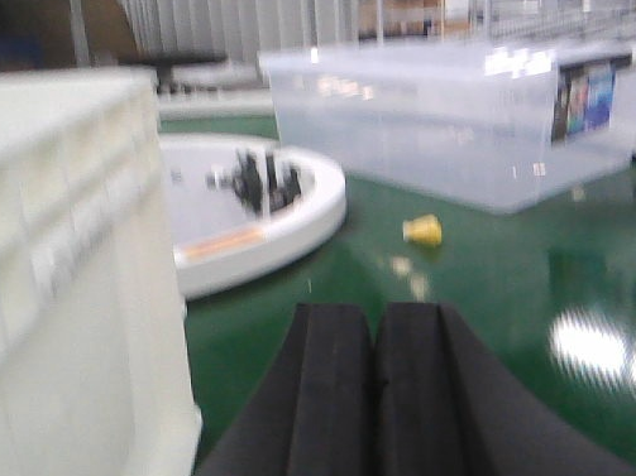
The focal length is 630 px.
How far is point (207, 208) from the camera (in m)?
1.09
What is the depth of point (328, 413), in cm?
8.8
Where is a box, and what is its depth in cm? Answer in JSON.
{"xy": [458, 120], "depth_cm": 81.4}
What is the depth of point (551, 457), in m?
0.08
